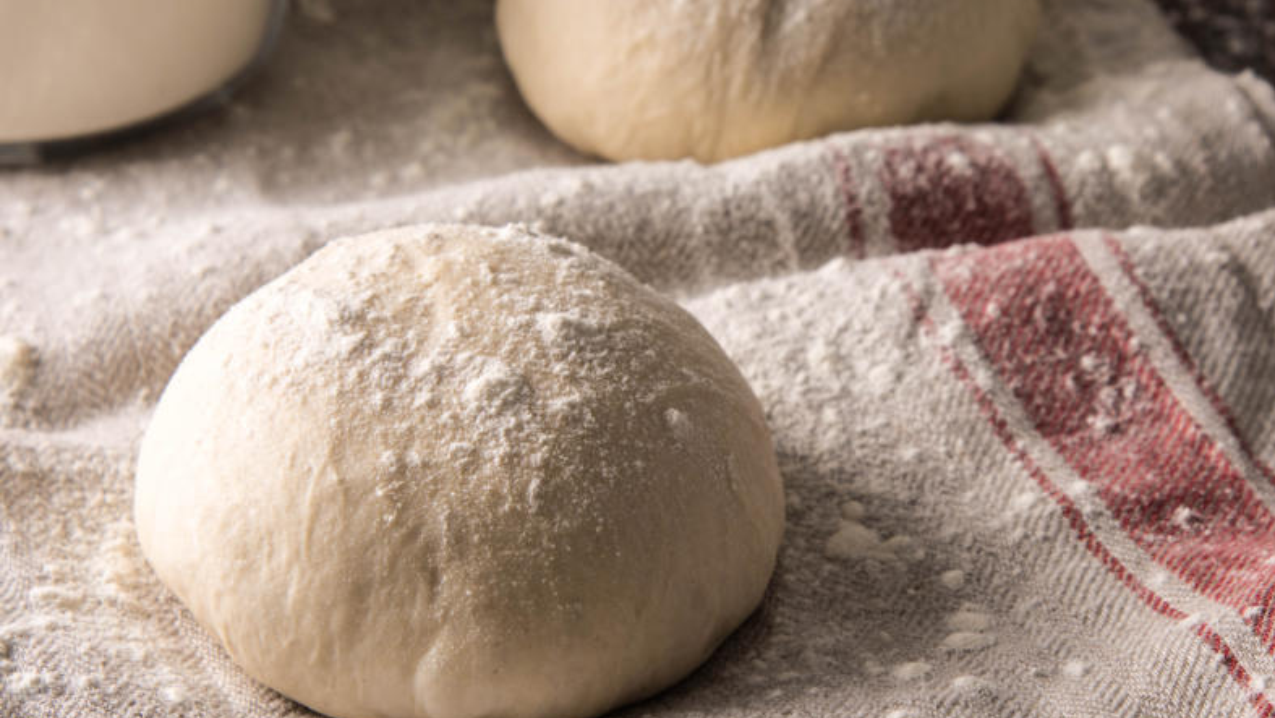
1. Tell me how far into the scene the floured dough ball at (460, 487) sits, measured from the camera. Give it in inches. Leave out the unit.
22.7
